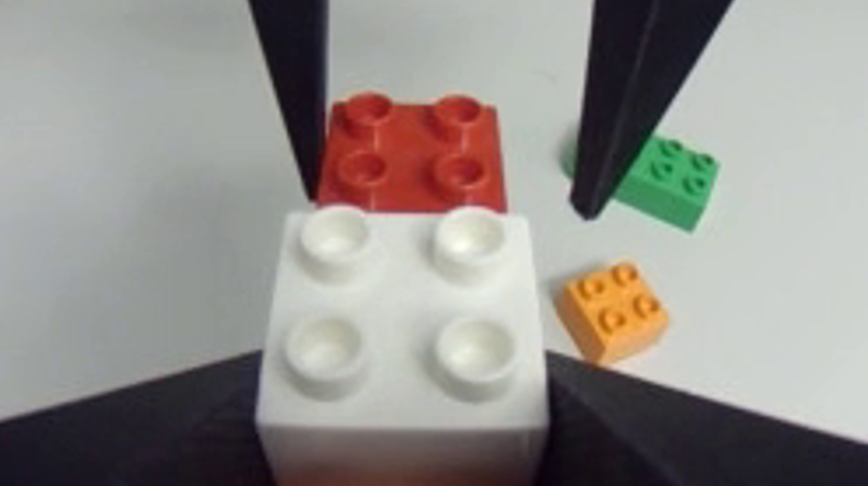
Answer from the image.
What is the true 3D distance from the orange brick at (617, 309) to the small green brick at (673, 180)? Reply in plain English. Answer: The estimated distance from the small green brick at (673, 180) to the orange brick at (617, 309) is 3.2 inches.
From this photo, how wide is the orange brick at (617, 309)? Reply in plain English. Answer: A grasp on the orange brick at (617, 309) requires a jaw opening of about 1.4 inches.
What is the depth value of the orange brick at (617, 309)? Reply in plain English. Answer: The camera is separated from the orange brick at (617, 309) by 11.3 inches.
